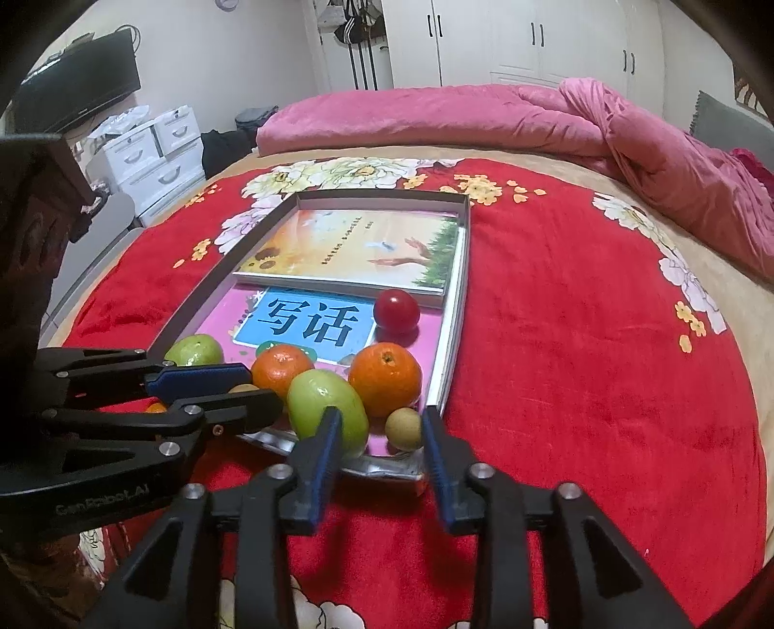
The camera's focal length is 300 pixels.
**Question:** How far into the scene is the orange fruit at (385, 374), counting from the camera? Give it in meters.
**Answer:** The camera is 0.150 meters from the orange fruit at (385, 374).

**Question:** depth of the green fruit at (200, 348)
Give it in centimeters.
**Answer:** Roughly 17.6 centimeters from the viewpoint.

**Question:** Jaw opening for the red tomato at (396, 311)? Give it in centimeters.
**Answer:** About 3.1 centimeters.

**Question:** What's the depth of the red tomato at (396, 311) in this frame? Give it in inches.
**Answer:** 7.8 inches or so.

